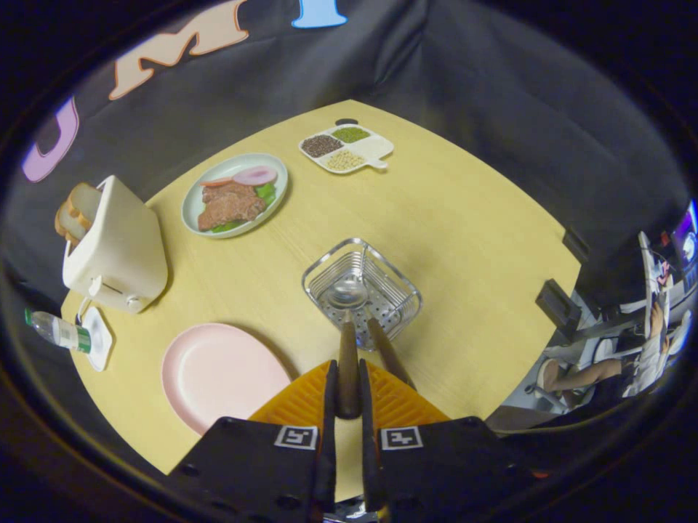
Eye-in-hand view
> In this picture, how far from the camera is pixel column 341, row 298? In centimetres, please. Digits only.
27.7
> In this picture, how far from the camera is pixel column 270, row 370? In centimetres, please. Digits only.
25.9
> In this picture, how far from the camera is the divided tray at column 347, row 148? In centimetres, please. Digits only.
44.3
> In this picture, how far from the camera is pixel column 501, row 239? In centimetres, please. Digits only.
35.7
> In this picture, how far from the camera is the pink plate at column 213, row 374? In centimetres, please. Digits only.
24.9
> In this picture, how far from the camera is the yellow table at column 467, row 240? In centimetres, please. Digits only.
35.6
